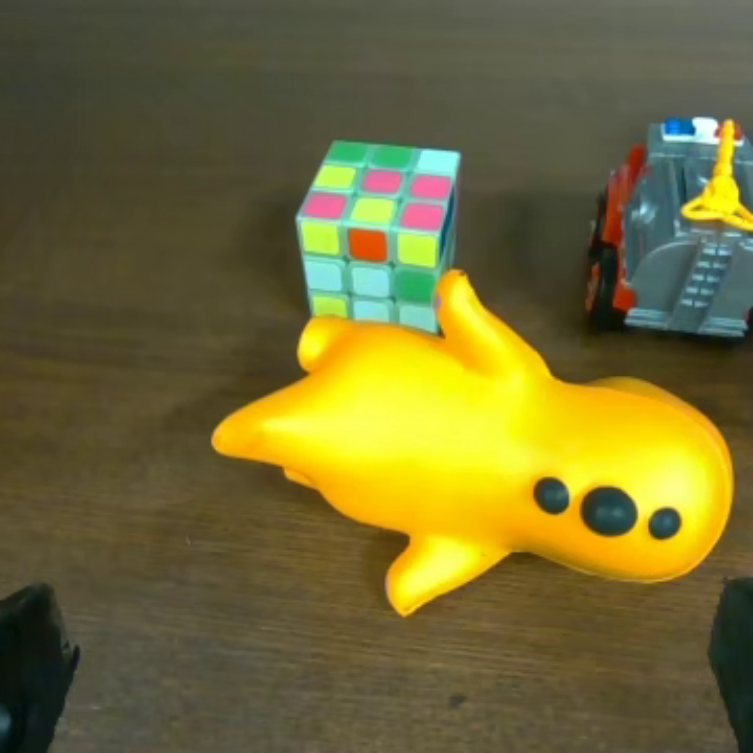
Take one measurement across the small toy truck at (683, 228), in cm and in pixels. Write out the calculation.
Real size ~ 8.4 cm
Opposite edges: (677, 332), (691, 119)
Size in the image = sqrt((691 - 677)**2 + (332 - 119)**2) = 213 px
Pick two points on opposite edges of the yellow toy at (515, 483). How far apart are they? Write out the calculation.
Real size ~ 12.1 cm
Opposite edges: (324, 318), (624, 578)
Size in the image = sqrt((624 - 324)**2 + (578 - 318)**2) = 397 px
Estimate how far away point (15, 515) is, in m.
0.24
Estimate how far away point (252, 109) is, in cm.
41.6
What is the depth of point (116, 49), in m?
0.47
